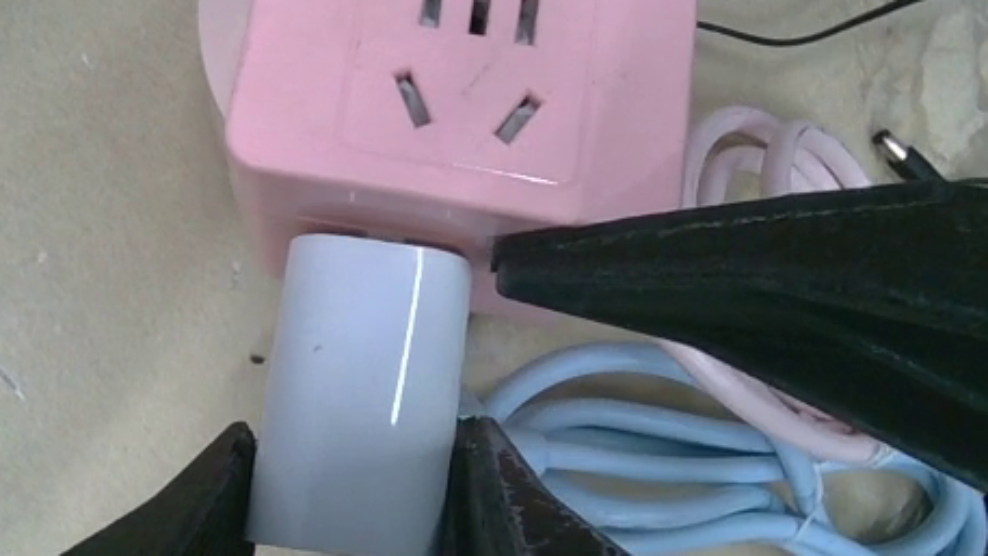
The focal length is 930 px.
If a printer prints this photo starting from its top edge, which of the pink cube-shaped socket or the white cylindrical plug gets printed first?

the pink cube-shaped socket

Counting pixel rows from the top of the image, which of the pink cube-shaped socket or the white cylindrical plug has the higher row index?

the white cylindrical plug

